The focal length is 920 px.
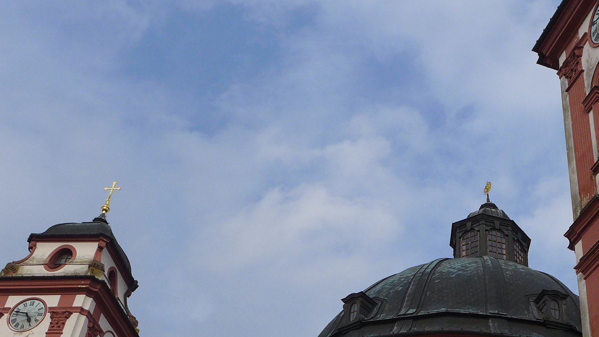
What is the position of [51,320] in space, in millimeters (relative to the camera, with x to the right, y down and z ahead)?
(-6750, 4191, 26176)

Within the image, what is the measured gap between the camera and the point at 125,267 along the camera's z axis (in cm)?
2948

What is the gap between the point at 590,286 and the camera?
15.1 metres

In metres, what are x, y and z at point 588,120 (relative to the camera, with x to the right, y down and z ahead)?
(5.48, -0.92, 17.10)

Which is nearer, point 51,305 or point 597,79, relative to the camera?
point 597,79

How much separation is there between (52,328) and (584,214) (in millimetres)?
15839

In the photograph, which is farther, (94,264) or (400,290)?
(94,264)

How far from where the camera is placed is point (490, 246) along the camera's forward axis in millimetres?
28735

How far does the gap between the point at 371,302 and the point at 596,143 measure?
313 inches

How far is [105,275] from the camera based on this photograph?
27893 millimetres

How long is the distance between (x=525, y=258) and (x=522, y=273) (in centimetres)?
625

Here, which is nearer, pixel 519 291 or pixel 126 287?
pixel 519 291

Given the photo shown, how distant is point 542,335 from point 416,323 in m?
2.86

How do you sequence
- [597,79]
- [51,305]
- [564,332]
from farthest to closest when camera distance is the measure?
1. [51,305]
2. [564,332]
3. [597,79]

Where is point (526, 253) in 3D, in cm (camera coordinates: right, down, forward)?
(745, 280, 2978)

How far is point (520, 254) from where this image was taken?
96.3 feet

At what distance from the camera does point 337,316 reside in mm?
23465

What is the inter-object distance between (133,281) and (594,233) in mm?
17975

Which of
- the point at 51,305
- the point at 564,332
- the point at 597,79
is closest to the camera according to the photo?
the point at 597,79

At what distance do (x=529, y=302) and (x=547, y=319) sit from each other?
1.04m

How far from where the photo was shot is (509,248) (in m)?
29.1

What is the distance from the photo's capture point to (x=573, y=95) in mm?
18228

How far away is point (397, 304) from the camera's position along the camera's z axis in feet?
72.9
